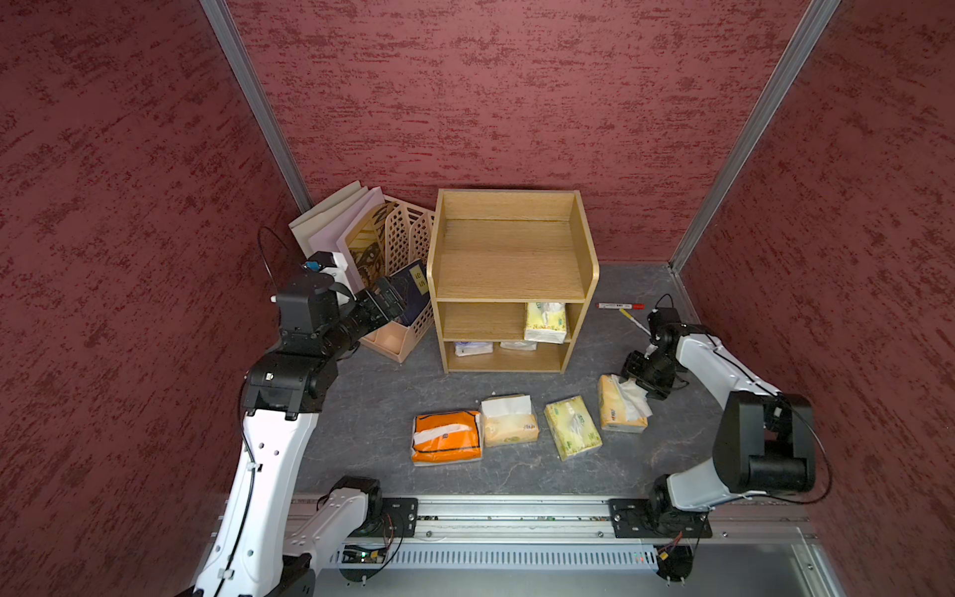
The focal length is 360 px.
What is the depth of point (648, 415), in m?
0.845
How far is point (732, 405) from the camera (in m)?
0.471
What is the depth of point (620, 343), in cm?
104.5
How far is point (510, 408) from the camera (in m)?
0.844
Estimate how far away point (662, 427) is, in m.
0.889
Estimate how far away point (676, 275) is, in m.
1.275
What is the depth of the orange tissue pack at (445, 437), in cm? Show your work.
Endpoints: (409, 439), (481, 435)
Real span ≈ 15.6 cm
Apparent span = sqrt((481 - 409)^2 + (439 - 435)^2) = 72 px
Depth = focal length * real span / apparent span = 360 * 15.6 / 72 = 78.0 cm
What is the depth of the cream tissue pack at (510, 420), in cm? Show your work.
Endpoints: (507, 396), (512, 445)
Real span ≈ 11.0 cm
Apparent span = sqrt((512 - 507)^2 + (445 - 396)^2) = 49 px
Depth = focal length * real span / apparent span = 360 * 11.0 / 49 = 80.8 cm
